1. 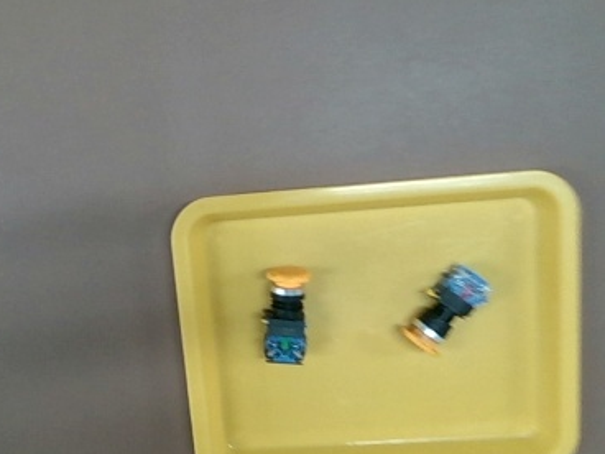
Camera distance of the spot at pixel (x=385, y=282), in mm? about 565 mm
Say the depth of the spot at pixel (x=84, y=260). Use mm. about 563 mm
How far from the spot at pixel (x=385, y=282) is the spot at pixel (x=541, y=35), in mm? about 237 mm
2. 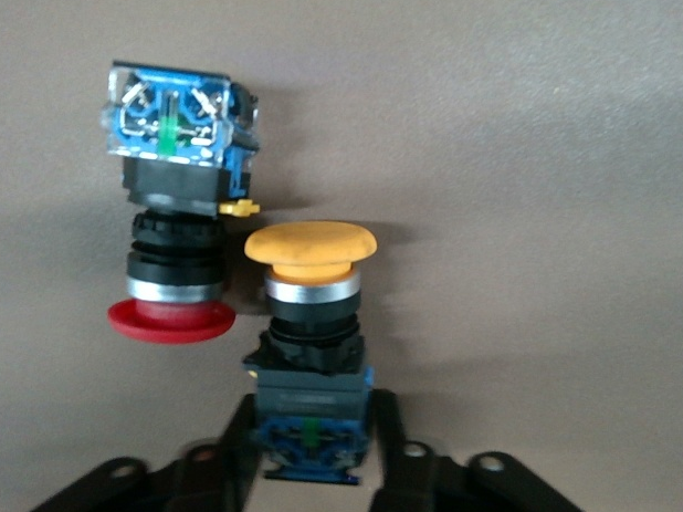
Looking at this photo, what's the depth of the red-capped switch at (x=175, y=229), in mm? about 123 mm
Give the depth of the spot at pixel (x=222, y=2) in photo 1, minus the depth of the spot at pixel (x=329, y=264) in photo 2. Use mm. 416 mm
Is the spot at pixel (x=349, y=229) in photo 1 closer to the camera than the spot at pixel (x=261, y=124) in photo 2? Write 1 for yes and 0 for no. 0
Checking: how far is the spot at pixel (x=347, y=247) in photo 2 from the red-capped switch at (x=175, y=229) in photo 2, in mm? about 50 mm
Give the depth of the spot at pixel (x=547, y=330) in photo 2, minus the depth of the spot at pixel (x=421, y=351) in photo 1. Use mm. -426 mm
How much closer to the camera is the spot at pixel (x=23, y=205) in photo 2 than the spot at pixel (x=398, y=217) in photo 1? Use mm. 397 mm
